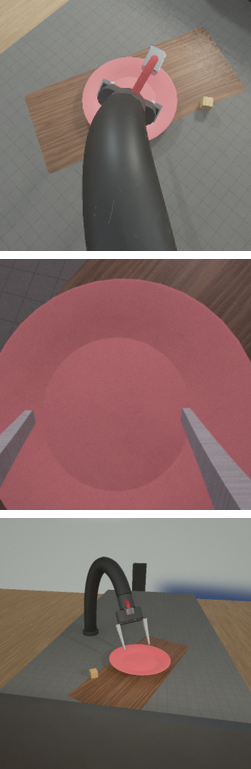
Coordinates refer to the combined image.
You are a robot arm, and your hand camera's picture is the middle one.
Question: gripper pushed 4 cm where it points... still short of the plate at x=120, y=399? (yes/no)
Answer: yes

